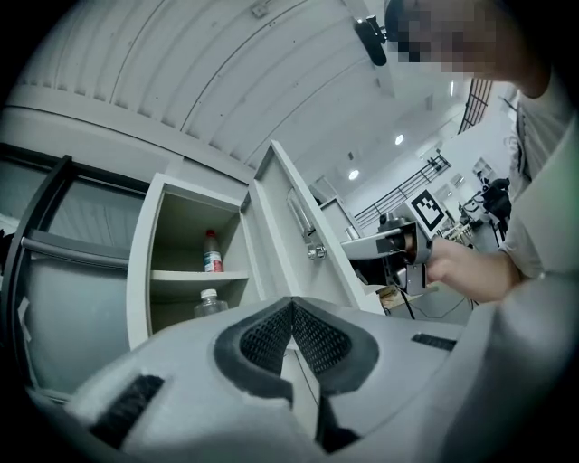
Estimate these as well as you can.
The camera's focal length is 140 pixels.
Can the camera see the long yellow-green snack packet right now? Nope
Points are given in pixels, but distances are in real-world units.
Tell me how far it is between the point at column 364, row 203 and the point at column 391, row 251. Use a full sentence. The point at column 364, row 203 and the point at column 391, row 251 sit about 7011 millimetres from each other.
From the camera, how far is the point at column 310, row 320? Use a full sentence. The point at column 310, row 320 has a depth from the camera of 81 millimetres.
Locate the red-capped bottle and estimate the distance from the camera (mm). column 213, row 253, 473 millimetres
